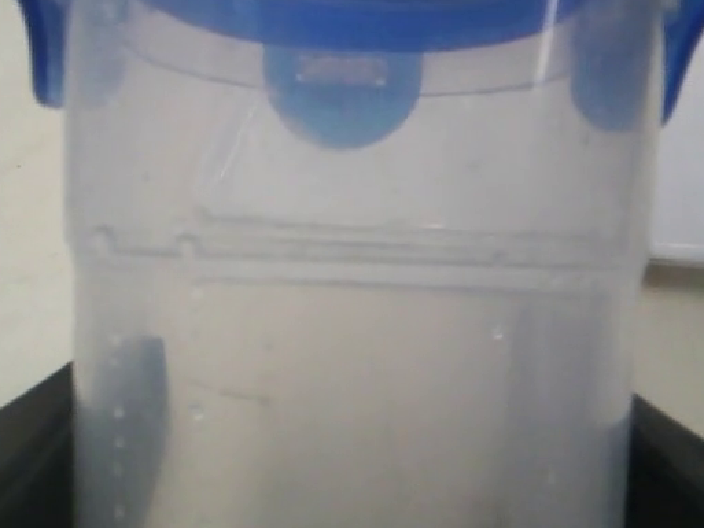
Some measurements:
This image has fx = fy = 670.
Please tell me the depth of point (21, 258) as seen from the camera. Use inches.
Around 10.0 in.
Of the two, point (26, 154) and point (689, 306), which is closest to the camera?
Point (689, 306).
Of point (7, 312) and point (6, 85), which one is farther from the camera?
Point (6, 85).
